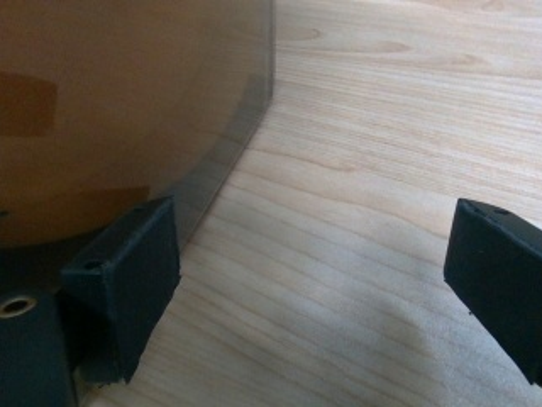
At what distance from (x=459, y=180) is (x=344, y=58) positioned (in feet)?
0.308

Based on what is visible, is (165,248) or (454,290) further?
(454,290)

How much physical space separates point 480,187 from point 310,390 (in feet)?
0.324

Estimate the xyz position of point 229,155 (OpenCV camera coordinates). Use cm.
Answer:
(-1.7, -2.0, 15.0)

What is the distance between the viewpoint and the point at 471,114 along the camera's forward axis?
0.165m

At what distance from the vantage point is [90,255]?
0.068 metres

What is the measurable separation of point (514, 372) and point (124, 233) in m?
0.111

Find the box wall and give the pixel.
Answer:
(87, 102)

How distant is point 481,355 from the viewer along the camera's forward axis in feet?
0.349

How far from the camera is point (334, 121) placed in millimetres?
169

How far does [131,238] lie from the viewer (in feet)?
0.243

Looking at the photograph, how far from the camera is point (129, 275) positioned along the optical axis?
71mm

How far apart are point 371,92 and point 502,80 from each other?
0.208ft

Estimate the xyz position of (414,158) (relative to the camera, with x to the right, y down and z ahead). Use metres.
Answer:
(0.060, -0.019, 0.152)

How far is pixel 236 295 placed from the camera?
0.124 meters

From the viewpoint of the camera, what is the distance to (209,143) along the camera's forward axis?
0.433 ft

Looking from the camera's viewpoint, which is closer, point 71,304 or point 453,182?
point 71,304

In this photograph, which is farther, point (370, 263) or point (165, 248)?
point (370, 263)
